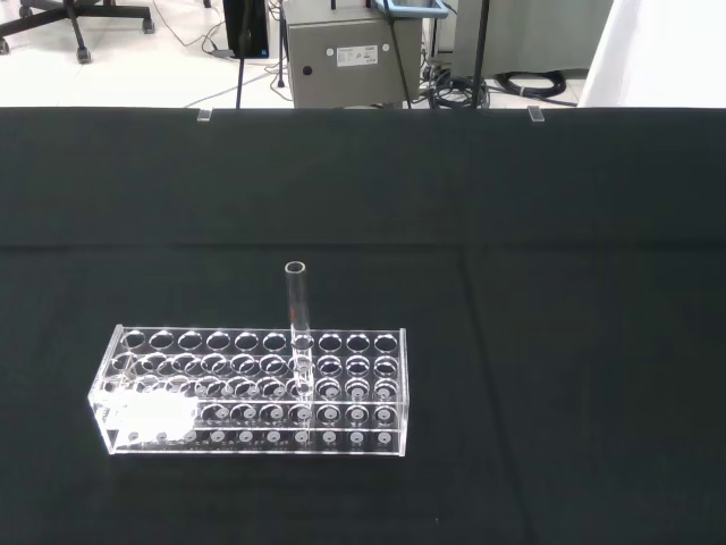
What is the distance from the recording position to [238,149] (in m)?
0.98

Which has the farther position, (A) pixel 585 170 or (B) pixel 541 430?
(A) pixel 585 170

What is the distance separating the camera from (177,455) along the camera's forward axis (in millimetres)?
590

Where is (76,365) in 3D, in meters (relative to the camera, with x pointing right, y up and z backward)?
(-0.276, -0.087, -0.666)

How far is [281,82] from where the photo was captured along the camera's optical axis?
274.0 cm

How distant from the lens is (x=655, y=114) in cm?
108.1

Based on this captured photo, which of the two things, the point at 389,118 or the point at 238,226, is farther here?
the point at 389,118

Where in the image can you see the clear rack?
(255, 391)

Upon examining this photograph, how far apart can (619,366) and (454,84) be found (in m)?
2.07

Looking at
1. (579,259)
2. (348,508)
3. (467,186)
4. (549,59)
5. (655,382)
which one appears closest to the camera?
(348,508)

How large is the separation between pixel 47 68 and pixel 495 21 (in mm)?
1792

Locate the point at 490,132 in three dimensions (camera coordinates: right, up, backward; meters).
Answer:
(0.184, 0.210, -1.028)

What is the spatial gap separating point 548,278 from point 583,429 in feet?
0.68

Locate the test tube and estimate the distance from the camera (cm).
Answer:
(298, 308), 56.2 cm

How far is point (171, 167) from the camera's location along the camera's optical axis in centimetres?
93.5

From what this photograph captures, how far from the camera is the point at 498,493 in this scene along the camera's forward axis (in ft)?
1.87

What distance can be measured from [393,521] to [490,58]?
231.0cm

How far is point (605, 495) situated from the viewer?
0.57 m

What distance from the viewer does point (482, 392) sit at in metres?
0.65
